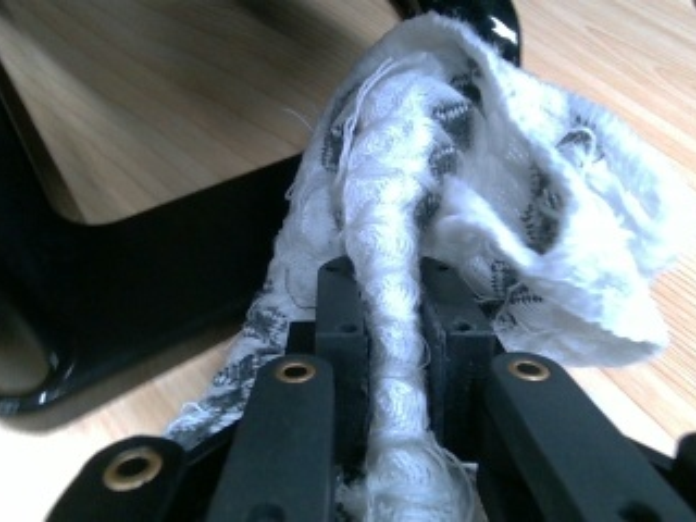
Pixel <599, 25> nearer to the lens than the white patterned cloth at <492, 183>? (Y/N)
N
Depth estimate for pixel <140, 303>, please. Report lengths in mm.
Depth: 118 mm.
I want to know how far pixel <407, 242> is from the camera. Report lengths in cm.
I'd say 9.1 cm.
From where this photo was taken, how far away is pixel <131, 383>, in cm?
Approximately 11.0 cm.
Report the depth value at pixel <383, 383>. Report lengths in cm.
7.8 cm.
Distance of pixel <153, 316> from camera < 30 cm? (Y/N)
Y
